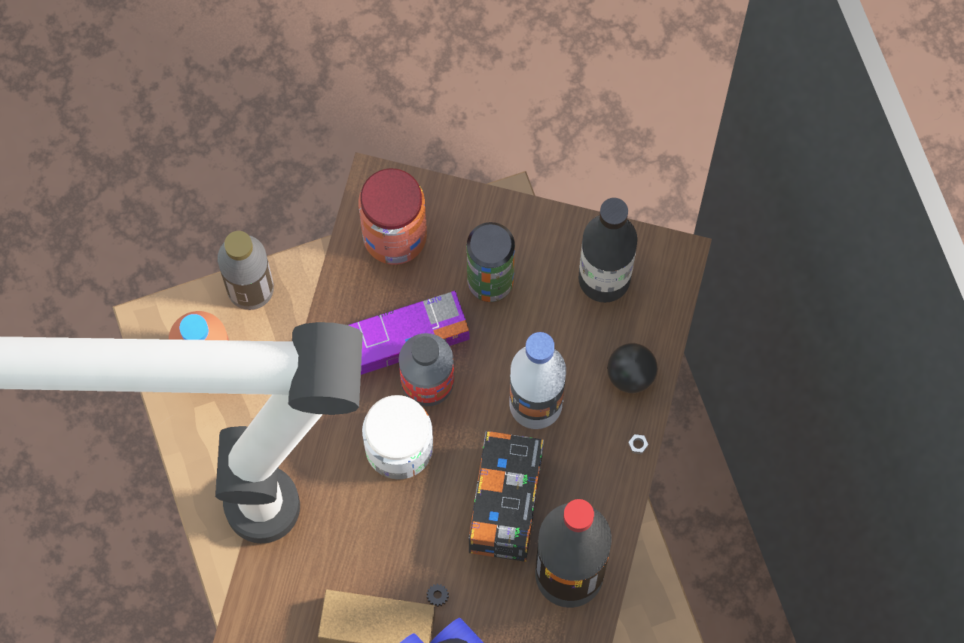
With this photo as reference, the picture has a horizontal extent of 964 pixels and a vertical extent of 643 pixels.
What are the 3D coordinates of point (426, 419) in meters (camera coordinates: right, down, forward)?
(-0.060, 0.107, 2.861)

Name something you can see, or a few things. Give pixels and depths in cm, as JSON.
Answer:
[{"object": "jar", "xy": [398, 437], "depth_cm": 285.5}]

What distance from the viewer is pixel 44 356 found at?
2.398 m

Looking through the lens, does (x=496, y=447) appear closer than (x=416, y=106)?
Yes

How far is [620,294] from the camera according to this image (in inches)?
117.64

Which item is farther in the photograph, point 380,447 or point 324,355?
point 380,447

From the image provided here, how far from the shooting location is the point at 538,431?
2.956 metres

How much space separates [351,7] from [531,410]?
138.1 cm

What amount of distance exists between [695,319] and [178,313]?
0.998 metres

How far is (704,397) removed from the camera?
12.769 ft

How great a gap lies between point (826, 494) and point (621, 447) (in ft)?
1.369

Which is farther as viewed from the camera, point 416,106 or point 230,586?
point 416,106

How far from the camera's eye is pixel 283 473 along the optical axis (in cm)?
290.7

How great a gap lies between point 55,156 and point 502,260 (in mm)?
1354

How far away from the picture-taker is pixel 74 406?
3915 millimetres

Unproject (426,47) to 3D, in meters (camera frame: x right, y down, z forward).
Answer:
(-0.086, -0.427, 4.084)

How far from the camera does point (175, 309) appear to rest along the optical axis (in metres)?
2.998

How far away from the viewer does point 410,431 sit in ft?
9.374
